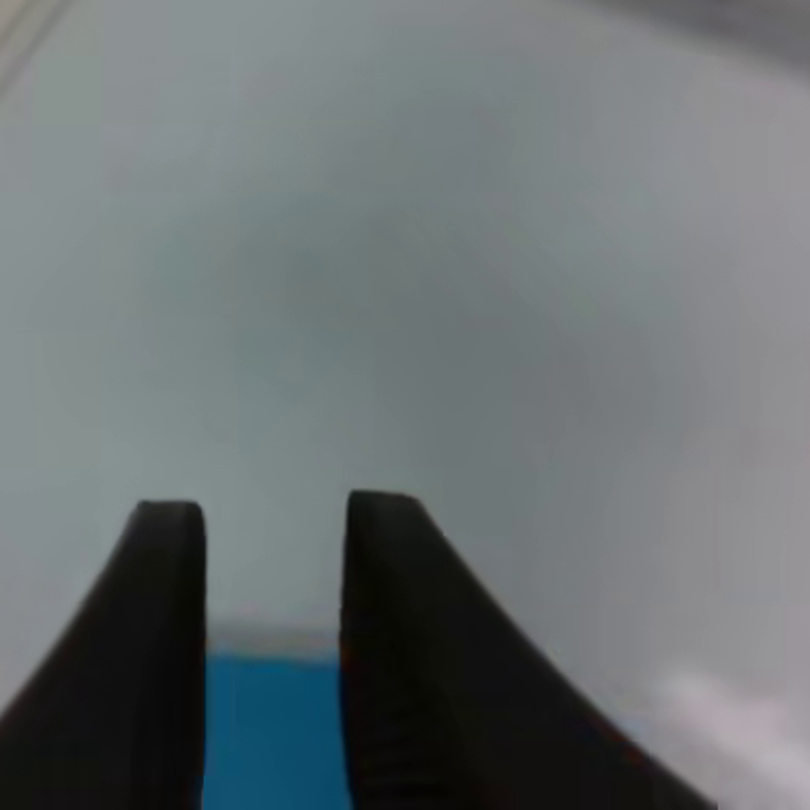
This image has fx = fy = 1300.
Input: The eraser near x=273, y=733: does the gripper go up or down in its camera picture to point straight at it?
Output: down
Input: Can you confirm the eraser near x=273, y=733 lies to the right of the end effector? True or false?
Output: true
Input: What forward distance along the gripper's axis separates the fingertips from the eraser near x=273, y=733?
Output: 198 millimetres
